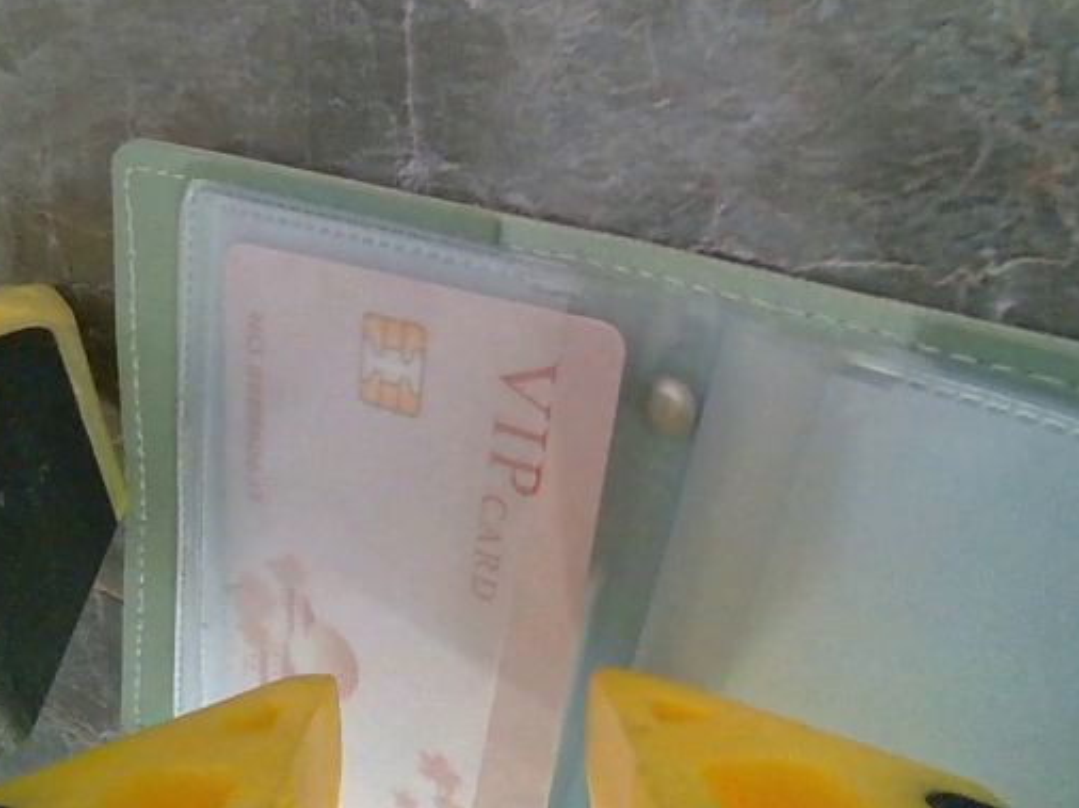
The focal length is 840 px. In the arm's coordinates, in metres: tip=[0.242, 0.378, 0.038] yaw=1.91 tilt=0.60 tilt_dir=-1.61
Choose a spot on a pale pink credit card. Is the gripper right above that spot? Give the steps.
Pale pink credit card: pixel (406, 508)
Spot straight below the gripper: (531, 639)
Gap right in the image: about -0.018 m
Gap up in the image: about 0.014 m
Image right, in the arm's axes = (cos(yaw), sin(yaw)) = (cos(1.91), sin(1.91)) = (-0.333, 0.943)
Image up, in the arm's axes = (-sin(yaw), cos(yaw)) = (-0.943, -0.333)
Move = gap right * image right + gap up * image up = -0.018 * (-0.333, 0.943) + 0.014 * (-0.943, -0.333) = (-0.007, -0.022) m
New position = tip + move = (0.242, 0.378) + (-0.007, -0.022) = (0.235, 0.356) m
Length of the move = sqrt((-0.007)^2 + (-0.022)^2) = 0.023 m
Lined up (within 0.02 m)? 0.023 >= 0.02, so no
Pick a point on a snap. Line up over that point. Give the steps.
Snap: pixel (670, 401)
Spot straight below the gripper: (531, 639)
Gap right in the image: about 0.016 m
Gap up in the image: about 0.034 m
Image right, in the arm's axes = (cos(yaw), sin(yaw)) = (cos(1.91), sin(1.91)) = (-0.333, 0.943)
Image up, in the arm's axes = (-sin(yaw), cos(yaw)) = (-0.943, -0.333)
Move = gap right * image right + gap up * image up = 0.016 * (-0.333, 0.943) + 0.034 * (-0.943, -0.333) = (-0.037, 0.004) m
New position = tip + move = (0.242, 0.378) + (-0.037, 0.004) = (0.205, 0.382) m
Length of the move = sqrt((-0.037)^2 + 0.004^2) = 0.037 m
Already lined up (within 0.02 m)? 0.037 >= 0.02, so no
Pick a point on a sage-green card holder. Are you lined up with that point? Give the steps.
Sage-green card holder: pixel (154, 425)
Spot straight below the gripper: (531, 639)
Gap right in the image: about -0.066 m
Gap up in the image: about 0.019 m
Image right, in the arm's axes = (cos(yaw), sin(yaw)) = (cos(1.91), sin(1.91)) = (-0.333, 0.943)
Image up, in the arm's axes = (-sin(yaw), cos(yaw)) = (-0.943, -0.333)
Move = gap right * image right + gap up * image up = -0.066 * (-0.333, 0.943) + 0.019 * (-0.943, -0.333) = (0.004, -0.069) m
New position = tip + move = (0.242, 0.378) + (0.004, -0.069) = (0.246, 0.309) m
Length of the move = sqrt(0.004^2 + (-0.069)^2) = 0.069 m
Lined up (within 0.02 m)? 0.069 >= 0.02, so no
